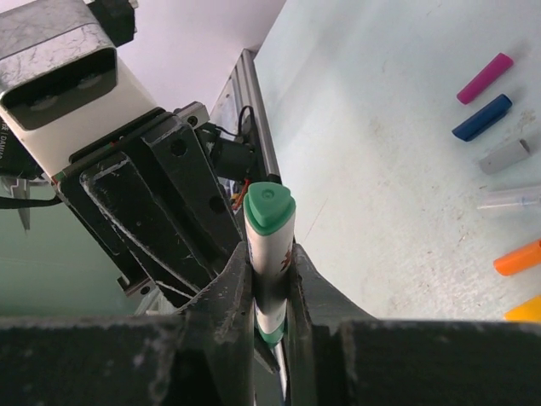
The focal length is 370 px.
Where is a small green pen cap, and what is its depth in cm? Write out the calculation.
Position in the image: (269, 204)
Edges: (246, 217), (290, 194)
Span in the image = √((290 - 246)² + (217 - 194)²) = 50 px
Physical span ≈ 1.4 cm
Distance = focal length · physical span / span in the image = 370 · 1.4 / 50 = 10.4 cm
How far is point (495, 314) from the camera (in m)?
0.235
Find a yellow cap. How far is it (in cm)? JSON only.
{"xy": [540, 309], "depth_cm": 20.5}
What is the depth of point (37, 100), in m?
0.132
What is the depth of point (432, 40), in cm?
33.0
